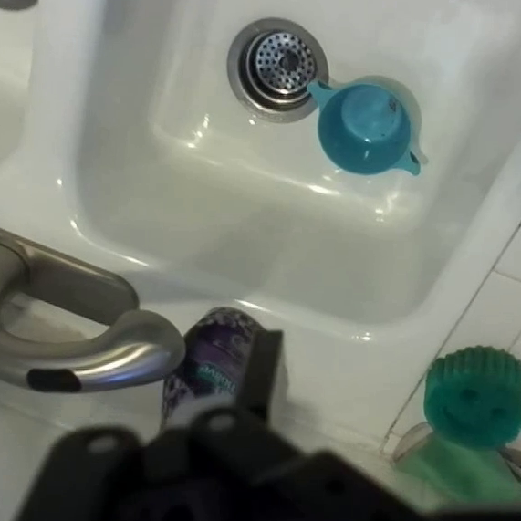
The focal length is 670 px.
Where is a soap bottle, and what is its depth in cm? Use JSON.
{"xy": [218, 351], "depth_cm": 59.7}
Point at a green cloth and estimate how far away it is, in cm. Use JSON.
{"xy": [467, 469], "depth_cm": 66.8}
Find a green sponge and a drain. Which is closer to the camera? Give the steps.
Green sponge: pixel (478, 400), depth ≈ 60.2 cm
Drain: pixel (286, 61), depth ≈ 71.2 cm
Compare the depths: 60.2 < 71.2
Closer to the camera: green sponge
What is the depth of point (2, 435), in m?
0.580
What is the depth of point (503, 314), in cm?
60.0
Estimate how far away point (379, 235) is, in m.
0.768
